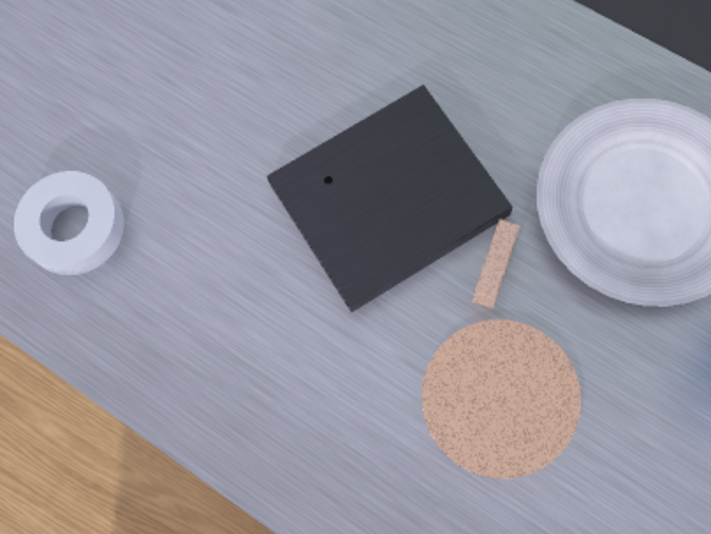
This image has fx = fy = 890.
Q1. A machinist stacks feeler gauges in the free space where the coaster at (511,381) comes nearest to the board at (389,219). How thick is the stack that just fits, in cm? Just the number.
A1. 5

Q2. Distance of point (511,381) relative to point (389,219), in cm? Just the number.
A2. 13

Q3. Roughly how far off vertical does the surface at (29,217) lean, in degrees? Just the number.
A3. 90

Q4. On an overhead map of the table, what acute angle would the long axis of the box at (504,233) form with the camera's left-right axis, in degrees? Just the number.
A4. 70

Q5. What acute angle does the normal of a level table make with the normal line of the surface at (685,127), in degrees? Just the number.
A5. 14

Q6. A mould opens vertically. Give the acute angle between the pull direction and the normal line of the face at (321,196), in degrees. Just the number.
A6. 0

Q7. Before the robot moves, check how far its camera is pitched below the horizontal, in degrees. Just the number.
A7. 72

